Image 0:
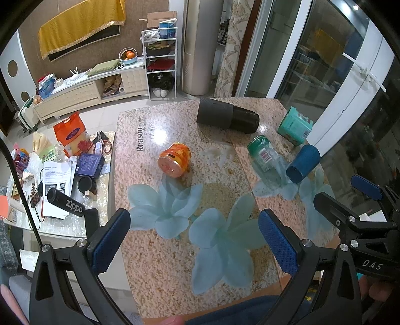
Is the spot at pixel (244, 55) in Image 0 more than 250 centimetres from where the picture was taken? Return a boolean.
False
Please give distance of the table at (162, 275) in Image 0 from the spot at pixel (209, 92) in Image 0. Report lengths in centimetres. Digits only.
186.3
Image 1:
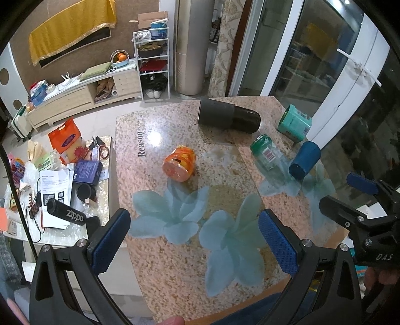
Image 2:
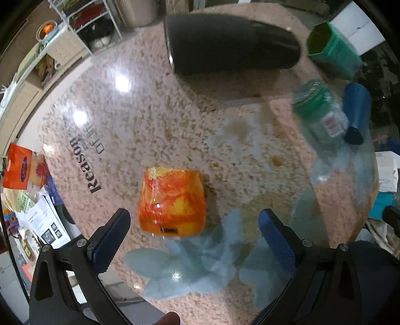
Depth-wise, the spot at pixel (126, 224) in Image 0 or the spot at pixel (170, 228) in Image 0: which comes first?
spot at pixel (126, 224) in Image 0
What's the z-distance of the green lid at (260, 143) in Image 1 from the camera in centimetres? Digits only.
36.1
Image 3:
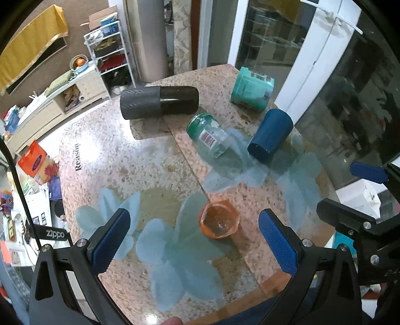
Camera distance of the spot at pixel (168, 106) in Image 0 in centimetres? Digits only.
48.3
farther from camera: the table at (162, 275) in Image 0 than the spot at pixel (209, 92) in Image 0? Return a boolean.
False
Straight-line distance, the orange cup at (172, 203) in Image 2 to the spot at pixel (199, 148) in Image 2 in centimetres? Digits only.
8.3
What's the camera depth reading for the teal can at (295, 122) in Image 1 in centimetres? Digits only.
39.3
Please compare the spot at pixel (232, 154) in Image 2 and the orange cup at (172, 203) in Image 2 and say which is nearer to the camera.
orange cup at (172, 203) in Image 2
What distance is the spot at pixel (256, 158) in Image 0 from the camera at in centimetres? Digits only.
37.3
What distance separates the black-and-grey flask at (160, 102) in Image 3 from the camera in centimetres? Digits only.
30.4
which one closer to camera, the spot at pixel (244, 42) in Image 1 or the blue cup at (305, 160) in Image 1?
blue cup at (305, 160) in Image 1
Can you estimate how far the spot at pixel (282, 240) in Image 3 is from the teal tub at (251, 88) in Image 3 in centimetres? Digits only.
33.8
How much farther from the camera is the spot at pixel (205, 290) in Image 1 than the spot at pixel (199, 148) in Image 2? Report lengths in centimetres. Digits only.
6.2
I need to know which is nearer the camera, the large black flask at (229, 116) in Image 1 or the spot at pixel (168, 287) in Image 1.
spot at pixel (168, 287) in Image 1
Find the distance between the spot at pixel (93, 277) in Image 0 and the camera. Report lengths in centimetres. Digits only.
4.1
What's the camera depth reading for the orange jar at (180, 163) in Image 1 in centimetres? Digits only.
30.2
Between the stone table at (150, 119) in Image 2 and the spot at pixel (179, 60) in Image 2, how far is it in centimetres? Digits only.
8.0
